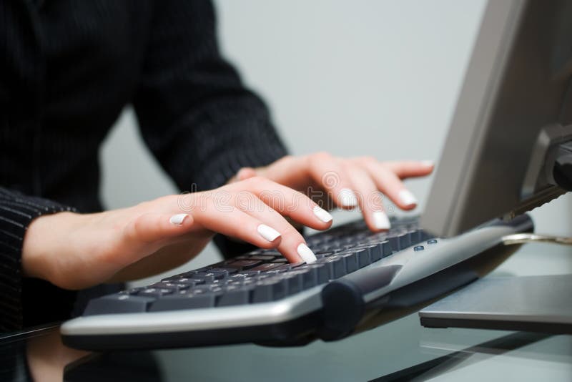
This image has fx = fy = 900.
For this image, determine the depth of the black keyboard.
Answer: 56.1 cm
